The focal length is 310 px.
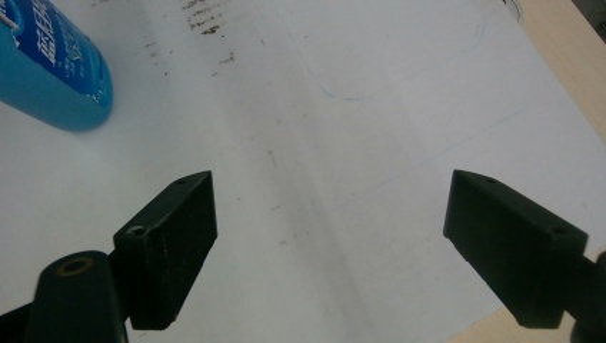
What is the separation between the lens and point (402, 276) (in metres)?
0.24

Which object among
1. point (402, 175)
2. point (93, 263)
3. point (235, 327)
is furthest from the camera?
point (402, 175)

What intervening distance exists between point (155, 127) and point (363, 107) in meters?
0.17

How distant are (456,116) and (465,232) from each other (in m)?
0.21

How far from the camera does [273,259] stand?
0.23 meters

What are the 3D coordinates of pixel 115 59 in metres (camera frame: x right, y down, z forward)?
(-0.161, -0.096, 0.266)

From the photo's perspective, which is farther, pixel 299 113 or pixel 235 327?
pixel 299 113

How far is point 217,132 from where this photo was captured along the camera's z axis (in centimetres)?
25.5

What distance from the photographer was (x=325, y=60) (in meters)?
0.27

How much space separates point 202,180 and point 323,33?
23.3cm

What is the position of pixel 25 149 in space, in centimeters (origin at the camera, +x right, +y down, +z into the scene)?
(-22.1, -1.7, 24.5)

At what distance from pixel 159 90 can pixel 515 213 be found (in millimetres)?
266

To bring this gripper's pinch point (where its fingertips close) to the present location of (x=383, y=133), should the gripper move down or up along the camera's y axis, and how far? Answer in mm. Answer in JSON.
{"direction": "up", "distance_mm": 38}

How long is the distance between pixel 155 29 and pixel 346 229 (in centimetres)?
24.0

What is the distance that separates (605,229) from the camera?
25.2 cm

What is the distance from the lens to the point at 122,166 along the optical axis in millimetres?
246

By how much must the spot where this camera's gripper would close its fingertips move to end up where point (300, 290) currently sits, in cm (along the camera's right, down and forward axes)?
(-1.0, 8.3, 11.9)

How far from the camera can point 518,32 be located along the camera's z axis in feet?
0.95

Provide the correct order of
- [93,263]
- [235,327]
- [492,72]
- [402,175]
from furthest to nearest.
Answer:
[492,72]
[402,175]
[235,327]
[93,263]

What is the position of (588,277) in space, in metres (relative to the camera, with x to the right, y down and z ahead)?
(0.058, 0.022, 0.063)

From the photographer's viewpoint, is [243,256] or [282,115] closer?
[243,256]

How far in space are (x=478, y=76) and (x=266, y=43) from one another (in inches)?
7.55

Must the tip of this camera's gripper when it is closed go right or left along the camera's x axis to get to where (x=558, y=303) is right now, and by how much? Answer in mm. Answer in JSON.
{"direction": "right", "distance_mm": 47}

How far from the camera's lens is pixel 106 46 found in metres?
0.27

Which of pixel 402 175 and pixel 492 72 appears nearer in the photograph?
pixel 402 175

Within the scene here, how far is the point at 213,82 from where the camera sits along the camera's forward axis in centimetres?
26.5

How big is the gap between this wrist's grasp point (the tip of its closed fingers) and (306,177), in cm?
13.8
